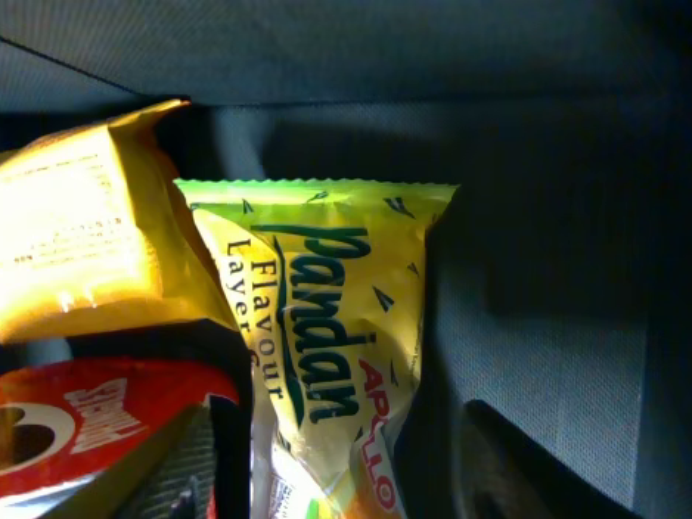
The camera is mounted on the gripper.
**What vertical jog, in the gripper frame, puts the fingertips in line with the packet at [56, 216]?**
1.5 inches up

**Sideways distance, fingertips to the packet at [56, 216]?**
2.3 inches to the left

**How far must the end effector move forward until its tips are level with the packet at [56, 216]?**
around 0.9 inches

